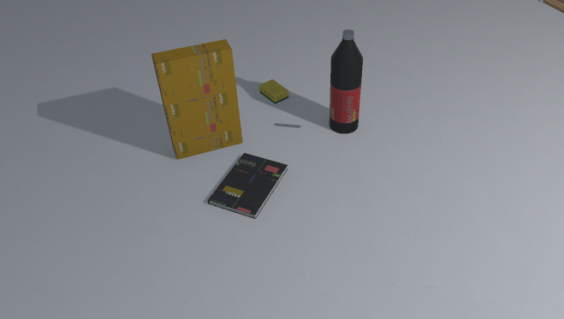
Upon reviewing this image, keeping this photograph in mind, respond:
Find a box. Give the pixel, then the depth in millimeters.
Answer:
[199,97], 1350 millimeters

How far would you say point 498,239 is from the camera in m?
1.20

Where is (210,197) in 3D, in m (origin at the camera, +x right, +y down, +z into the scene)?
(-0.183, 0.096, 1.322)

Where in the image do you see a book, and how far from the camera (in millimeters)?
(248, 186), 1345 millimeters

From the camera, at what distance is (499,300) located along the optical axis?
42.37 inches

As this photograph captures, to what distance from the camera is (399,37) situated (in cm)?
193.5

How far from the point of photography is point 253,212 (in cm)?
127.5

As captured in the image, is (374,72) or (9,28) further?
(9,28)

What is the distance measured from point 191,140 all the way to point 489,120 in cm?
89.5

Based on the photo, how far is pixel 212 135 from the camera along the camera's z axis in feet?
4.73

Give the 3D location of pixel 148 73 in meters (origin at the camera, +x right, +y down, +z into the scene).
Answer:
(-0.464, -0.298, 1.797)

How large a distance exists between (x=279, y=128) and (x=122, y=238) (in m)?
0.55

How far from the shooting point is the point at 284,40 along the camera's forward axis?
6.374 ft

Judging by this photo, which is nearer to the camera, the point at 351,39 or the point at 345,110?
the point at 351,39

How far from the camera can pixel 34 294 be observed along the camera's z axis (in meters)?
1.14

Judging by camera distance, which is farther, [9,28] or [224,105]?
[9,28]

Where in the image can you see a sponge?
[274,91]

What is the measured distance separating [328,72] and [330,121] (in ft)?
1.03

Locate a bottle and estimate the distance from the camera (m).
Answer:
(345, 85), 1.399 m

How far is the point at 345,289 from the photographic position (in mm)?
1115

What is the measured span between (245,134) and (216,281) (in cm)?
51.5
